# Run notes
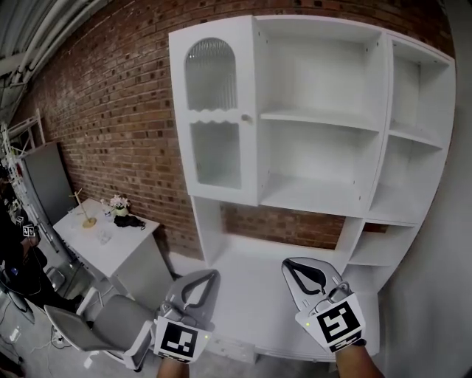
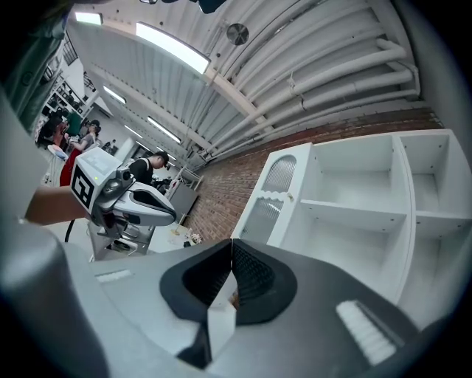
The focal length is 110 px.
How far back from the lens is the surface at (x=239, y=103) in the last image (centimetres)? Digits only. 129.4
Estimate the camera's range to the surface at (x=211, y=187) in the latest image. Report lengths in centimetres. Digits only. 240.9
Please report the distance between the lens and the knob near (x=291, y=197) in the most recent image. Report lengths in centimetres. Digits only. 45.4
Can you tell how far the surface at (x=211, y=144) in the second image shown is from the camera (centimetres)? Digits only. 325.6
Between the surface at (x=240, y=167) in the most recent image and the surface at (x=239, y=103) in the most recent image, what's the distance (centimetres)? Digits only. 96.2
